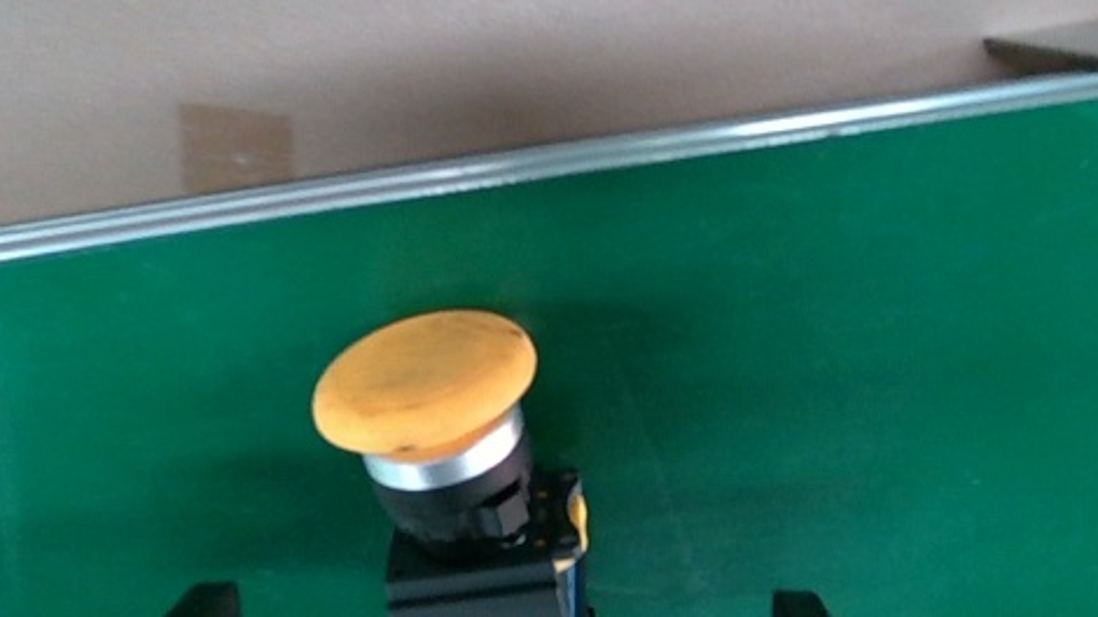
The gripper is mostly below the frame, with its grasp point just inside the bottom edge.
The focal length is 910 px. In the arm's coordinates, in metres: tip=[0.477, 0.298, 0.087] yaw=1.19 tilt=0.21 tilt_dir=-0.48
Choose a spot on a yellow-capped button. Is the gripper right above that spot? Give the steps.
Yellow-capped button: pixel (456, 515)
Where the gripper would land: (514, 613)
Offset right in the picture ≈ -0.008 m
Offset up in the picture ≈ 0.025 m
Picture right, in the arm's axes = (cos(yaw), sin(yaw)) = (cos(1.19), sin(1.19)) = (0.372, 0.928)
Picture up, in the arm's axes = (-sin(yaw), cos(yaw)) = (-0.928, 0.372)
Move = offset right · picture right + offset up · picture up = -0.008 · (0.372, 0.928) + 0.025 · (-0.928, 0.372) = (-0.026, 0.002) m
Goal = tip + move = (0.477, 0.298) + (-0.026, 0.002) = (0.451, 0.300) m
Length of the move = √((-0.026)² + 0.002²) = 0.026 m
Lined up (within 0.02 m)? 0.026 ≥ 0.02, so no
